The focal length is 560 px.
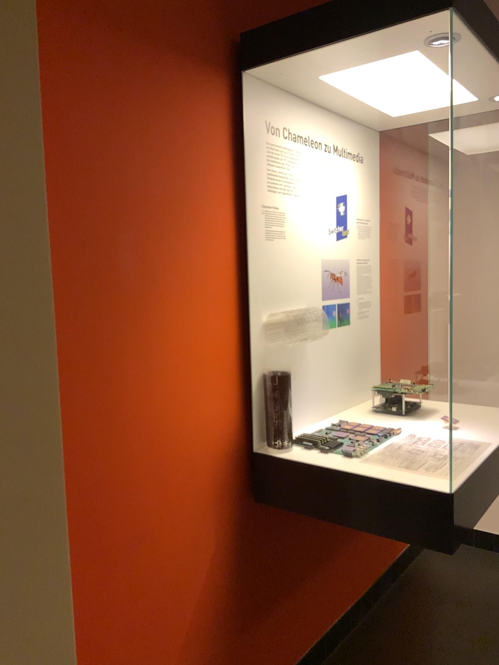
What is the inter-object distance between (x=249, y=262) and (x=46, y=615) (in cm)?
100

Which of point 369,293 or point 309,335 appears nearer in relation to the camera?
point 309,335

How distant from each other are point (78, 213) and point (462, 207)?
1268 millimetres

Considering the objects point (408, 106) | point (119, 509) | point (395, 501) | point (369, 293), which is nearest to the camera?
point (119, 509)

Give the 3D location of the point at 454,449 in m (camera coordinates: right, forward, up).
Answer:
(0.58, 1.56, -0.35)

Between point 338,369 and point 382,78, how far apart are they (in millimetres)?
945

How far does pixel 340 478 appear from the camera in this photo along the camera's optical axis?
1.47 m

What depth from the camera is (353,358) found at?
2016 mm

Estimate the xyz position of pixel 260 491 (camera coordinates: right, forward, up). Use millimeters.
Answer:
(34, 1677, -499)

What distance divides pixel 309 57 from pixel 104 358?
3.04 ft

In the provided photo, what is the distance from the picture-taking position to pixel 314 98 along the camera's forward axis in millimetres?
1803

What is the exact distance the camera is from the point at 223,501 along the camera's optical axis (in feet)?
5.20

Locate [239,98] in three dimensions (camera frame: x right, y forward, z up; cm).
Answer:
(-3, 154, 63)

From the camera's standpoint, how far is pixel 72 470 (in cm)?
117

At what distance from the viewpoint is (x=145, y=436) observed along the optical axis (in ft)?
4.36

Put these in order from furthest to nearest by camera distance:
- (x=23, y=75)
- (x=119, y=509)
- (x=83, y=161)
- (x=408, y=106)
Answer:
(x=408, y=106)
(x=119, y=509)
(x=83, y=161)
(x=23, y=75)

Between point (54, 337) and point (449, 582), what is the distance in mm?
2254

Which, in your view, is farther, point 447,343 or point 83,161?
point 447,343

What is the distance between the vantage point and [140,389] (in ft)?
4.32

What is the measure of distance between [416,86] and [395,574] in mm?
2062

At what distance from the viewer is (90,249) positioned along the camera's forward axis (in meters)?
1.19

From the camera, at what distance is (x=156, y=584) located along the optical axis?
1371mm

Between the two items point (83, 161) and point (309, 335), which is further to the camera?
point (309, 335)
